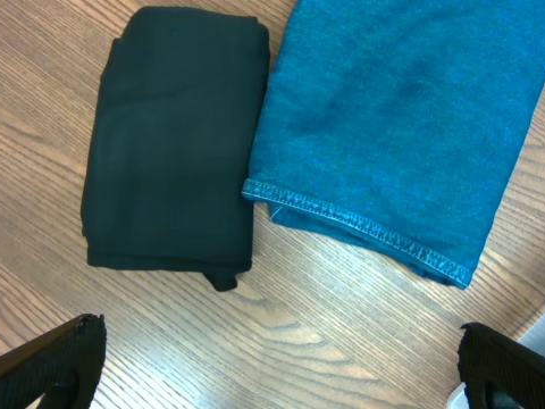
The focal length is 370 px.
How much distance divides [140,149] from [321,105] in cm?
15.9

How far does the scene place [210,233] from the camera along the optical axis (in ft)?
1.01

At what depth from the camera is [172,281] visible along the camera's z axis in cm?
35.3

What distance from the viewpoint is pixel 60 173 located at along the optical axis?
36.2 cm

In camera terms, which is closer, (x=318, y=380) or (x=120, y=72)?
(x=120, y=72)

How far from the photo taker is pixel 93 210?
1.024ft

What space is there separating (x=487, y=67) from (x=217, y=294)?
0.31m

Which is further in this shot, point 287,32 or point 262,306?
point 262,306

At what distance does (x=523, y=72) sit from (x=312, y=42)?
0.599ft

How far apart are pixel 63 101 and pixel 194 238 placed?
0.662 feet

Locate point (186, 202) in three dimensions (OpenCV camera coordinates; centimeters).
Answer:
(-7.1, -0.1, 30.8)

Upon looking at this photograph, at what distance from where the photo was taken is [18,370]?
0.07 metres

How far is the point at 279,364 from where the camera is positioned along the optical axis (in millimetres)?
347

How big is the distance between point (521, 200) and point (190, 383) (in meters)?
0.37

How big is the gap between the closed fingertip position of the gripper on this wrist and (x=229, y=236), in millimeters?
221

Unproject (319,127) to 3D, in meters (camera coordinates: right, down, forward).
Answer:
(0.040, -0.064, 0.308)

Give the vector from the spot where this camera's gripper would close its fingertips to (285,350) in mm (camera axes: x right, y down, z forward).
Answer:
(11, 104, 252)

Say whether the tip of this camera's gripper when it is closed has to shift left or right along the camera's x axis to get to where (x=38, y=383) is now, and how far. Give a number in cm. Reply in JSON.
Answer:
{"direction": "left", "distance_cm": 4.6}

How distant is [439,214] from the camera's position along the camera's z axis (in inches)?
11.63

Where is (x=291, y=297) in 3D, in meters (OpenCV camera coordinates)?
(0.018, 0.088, 0.351)

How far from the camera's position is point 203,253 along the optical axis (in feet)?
1.02

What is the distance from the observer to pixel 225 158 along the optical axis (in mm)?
312

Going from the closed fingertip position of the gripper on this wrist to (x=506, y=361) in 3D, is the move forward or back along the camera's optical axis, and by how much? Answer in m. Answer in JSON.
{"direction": "back", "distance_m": 0.021}

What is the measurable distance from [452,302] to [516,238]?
0.09m

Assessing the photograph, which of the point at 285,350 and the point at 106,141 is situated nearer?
the point at 106,141
